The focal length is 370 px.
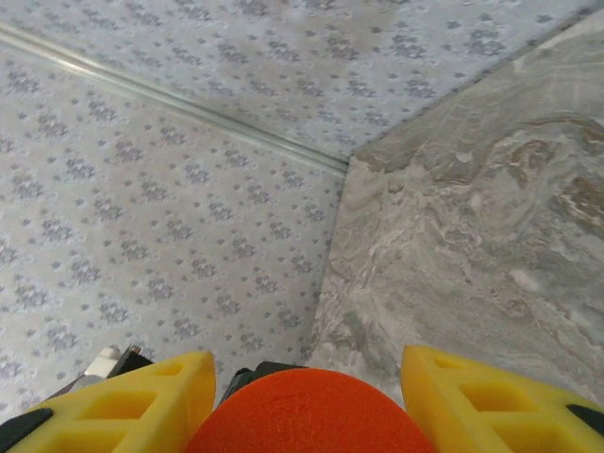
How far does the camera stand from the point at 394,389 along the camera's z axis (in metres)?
0.44

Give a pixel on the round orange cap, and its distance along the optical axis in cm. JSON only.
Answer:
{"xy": [307, 415], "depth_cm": 7.2}

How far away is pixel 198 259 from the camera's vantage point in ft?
2.34

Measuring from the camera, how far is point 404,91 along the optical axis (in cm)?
54.3

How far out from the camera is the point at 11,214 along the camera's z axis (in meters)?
0.62

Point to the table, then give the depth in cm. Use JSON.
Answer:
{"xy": [357, 159], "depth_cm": 74.6}

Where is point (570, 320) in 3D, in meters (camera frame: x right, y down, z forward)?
(0.205, 0.072, 0.280)

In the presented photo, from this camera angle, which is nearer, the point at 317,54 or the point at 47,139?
the point at 317,54

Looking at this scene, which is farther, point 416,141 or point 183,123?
point 183,123

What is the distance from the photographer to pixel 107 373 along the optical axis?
0.17 metres

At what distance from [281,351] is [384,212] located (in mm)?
365

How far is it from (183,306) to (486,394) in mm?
686

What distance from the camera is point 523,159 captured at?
0.36m

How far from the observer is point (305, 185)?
2.655 feet

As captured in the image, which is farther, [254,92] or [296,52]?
[254,92]

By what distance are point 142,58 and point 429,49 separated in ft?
1.55

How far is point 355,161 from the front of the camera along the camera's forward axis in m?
0.75

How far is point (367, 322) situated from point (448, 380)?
487mm

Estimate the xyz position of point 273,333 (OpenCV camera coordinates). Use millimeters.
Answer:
(-61, 217, 748)
